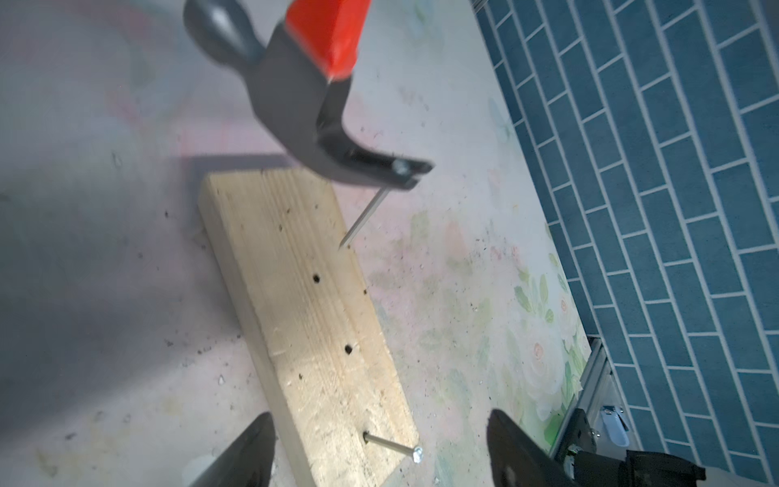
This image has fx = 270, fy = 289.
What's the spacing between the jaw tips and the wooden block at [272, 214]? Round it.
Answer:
Approximately 0.12 m.
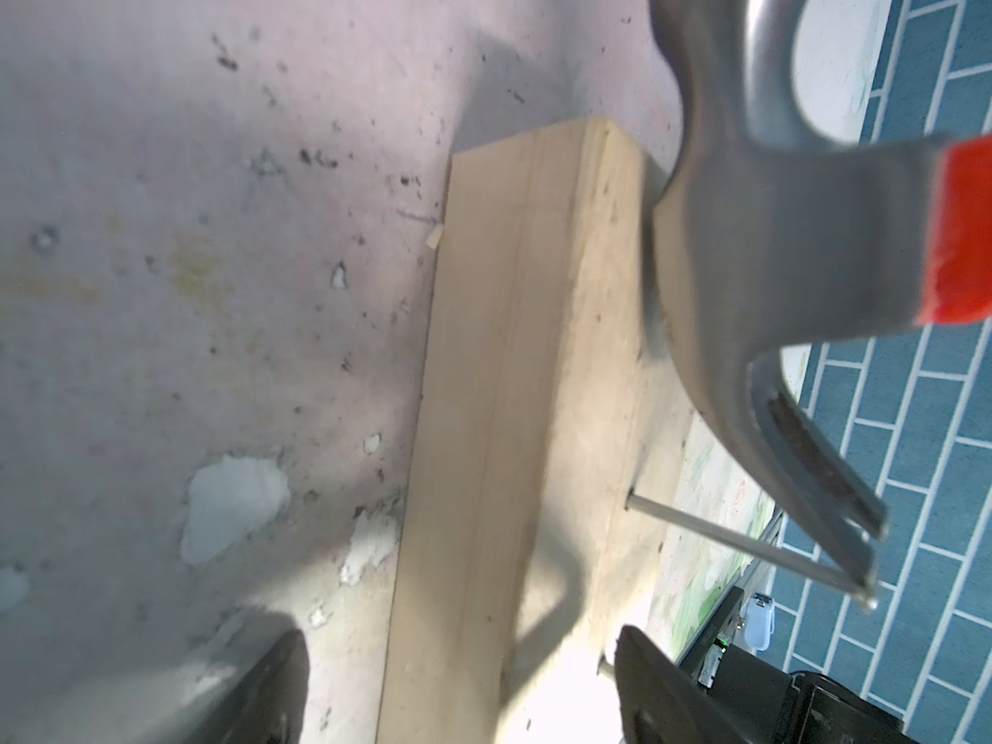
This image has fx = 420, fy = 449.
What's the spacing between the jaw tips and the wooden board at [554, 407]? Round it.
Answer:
Approximately 0.05 m.
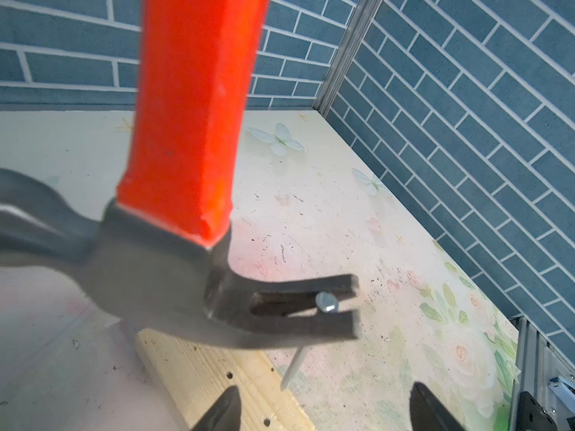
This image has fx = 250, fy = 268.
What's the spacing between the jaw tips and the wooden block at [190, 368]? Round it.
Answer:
Approximately 0.16 m.
